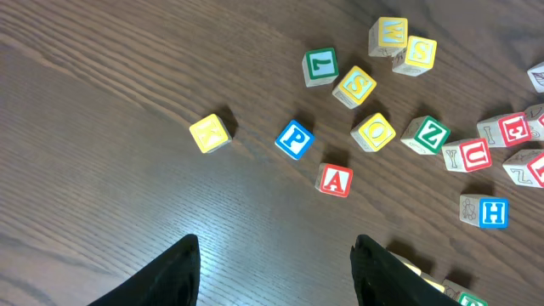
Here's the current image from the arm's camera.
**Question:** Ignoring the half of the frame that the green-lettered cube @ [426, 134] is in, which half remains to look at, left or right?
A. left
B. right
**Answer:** A. left

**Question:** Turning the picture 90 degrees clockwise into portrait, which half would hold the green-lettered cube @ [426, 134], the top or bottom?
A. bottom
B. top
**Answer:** A. bottom

